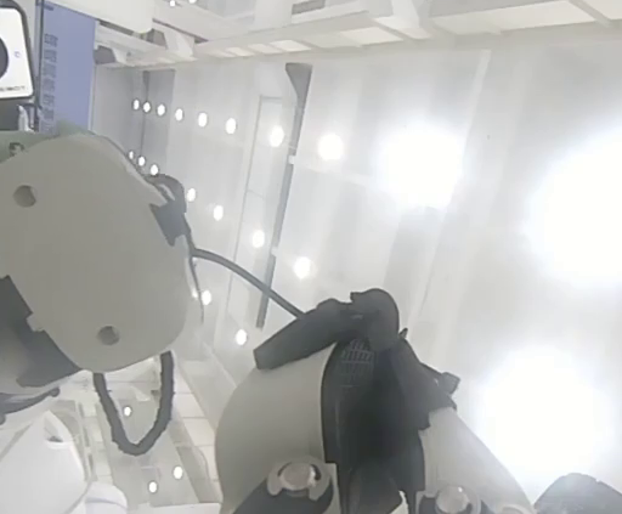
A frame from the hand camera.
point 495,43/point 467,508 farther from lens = point 495,43
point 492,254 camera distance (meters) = 4.54
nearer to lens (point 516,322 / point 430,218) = point 516,322
